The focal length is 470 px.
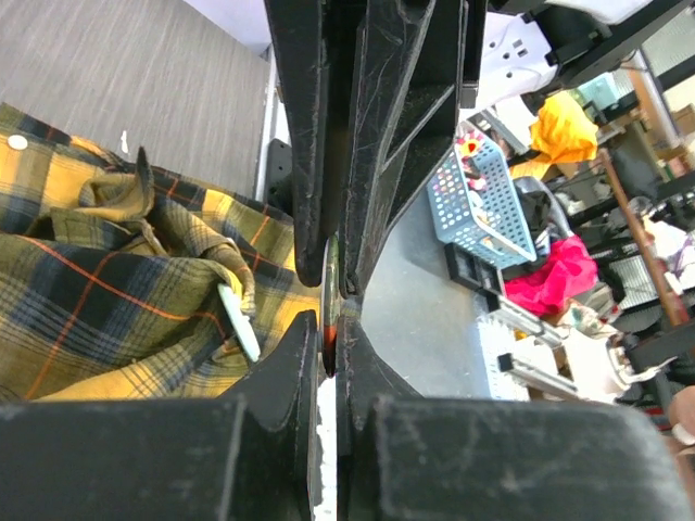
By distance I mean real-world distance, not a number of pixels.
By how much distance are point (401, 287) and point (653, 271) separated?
2328mm

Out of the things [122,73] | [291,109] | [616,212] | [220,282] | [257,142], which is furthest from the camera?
[616,212]

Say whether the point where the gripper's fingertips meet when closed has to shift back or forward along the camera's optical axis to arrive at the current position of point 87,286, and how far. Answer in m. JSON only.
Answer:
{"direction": "forward", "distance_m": 0.062}

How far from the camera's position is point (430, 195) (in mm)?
888

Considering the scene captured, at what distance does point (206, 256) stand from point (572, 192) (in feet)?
13.190

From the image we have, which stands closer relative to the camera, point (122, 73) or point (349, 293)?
point (349, 293)

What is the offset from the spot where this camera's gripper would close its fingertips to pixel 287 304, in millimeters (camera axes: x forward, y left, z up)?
(304, 50, -24)

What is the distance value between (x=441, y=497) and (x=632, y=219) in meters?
3.039

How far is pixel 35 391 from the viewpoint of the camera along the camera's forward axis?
230 mm

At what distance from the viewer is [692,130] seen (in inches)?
154.64

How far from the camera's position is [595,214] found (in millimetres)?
3286

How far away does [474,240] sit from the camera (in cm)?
83.9

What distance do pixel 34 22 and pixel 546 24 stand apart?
1.612 feet

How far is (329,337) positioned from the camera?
0.410ft

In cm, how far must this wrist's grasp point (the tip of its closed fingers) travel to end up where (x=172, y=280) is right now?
10.0

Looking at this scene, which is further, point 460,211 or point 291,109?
point 460,211

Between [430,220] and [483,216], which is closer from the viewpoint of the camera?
[430,220]

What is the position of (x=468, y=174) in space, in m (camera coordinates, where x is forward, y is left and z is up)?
(1.013, -0.258, 0.185)

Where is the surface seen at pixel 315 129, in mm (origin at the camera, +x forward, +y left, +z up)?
(134, 9, 37)

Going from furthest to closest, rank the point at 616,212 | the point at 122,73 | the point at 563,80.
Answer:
the point at 616,212 → the point at 122,73 → the point at 563,80

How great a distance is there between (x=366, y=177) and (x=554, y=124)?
1.890m

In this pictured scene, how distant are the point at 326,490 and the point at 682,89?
4.928m

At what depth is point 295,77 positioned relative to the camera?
132 millimetres

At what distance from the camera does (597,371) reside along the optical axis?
103.4 centimetres

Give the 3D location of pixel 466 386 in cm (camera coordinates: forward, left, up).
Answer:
(72.1, -18.1, -19.3)

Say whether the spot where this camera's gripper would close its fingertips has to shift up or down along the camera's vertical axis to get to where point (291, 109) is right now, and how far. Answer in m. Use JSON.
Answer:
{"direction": "up", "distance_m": 0.062}

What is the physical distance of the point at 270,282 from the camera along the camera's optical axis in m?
0.441
